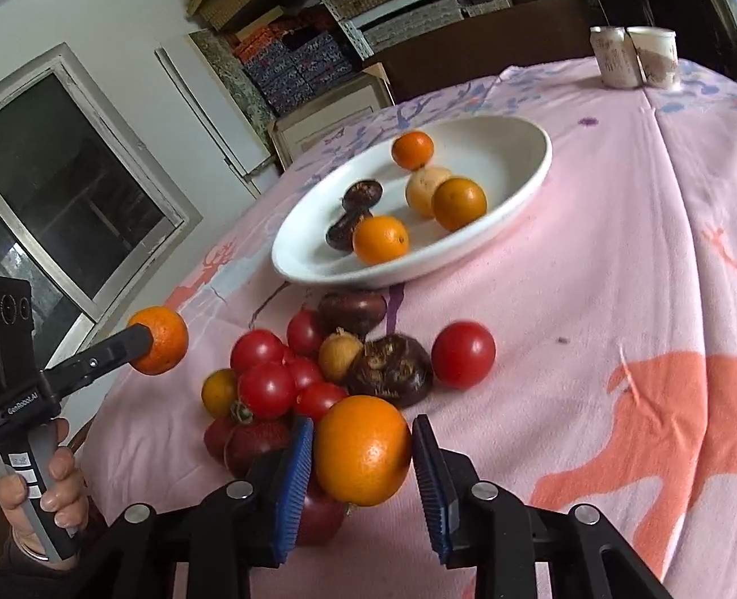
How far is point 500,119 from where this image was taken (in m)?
0.290

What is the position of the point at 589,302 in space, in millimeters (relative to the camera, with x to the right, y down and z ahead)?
(111, -1, 151)

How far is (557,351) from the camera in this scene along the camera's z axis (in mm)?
142

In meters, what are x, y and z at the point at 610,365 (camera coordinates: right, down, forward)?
(0.105, 0.025, 0.122)

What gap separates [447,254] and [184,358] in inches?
11.20

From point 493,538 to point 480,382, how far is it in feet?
0.313

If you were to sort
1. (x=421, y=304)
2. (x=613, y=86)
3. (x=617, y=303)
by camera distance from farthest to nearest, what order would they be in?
1. (x=613, y=86)
2. (x=421, y=304)
3. (x=617, y=303)

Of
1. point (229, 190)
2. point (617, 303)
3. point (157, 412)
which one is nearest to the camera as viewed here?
point (617, 303)

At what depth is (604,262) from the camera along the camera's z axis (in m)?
0.163

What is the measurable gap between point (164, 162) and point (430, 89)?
1.104 meters

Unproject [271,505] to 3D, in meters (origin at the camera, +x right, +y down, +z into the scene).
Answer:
(-0.023, 0.049, 0.071)

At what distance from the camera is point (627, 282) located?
145 mm

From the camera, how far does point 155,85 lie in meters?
1.122

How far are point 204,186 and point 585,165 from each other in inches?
58.98

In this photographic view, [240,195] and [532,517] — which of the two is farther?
[240,195]

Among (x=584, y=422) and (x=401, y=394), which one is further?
(x=401, y=394)

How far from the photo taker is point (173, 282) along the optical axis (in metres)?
1.243

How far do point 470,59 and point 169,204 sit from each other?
134.1cm

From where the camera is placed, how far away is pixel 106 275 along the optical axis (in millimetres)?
1115

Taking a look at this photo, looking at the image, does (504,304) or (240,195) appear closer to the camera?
(504,304)

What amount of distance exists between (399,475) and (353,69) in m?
1.595

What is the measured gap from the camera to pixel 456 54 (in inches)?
39.90

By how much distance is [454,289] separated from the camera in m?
0.210
